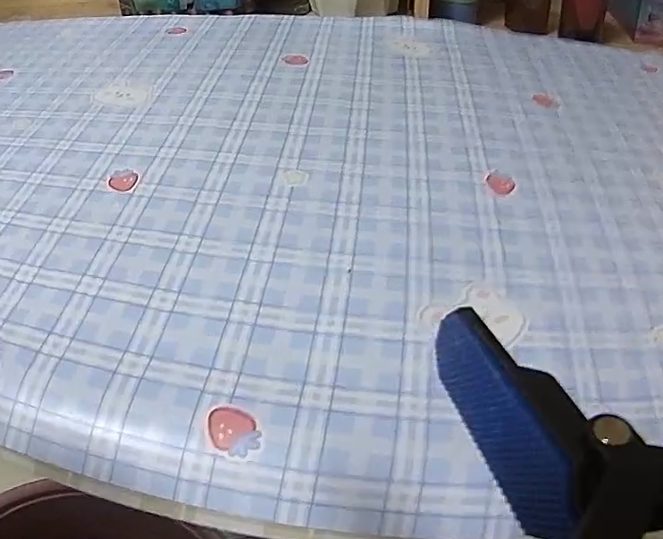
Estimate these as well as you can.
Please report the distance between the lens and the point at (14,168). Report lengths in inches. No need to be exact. 16 inches
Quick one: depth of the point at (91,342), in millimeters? 302 millimeters
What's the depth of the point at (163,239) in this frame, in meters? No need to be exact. 0.36 meters
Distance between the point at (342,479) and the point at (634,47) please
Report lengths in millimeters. 744 millimeters
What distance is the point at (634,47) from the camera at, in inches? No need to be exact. 27 inches
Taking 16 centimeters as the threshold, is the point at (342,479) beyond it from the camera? yes
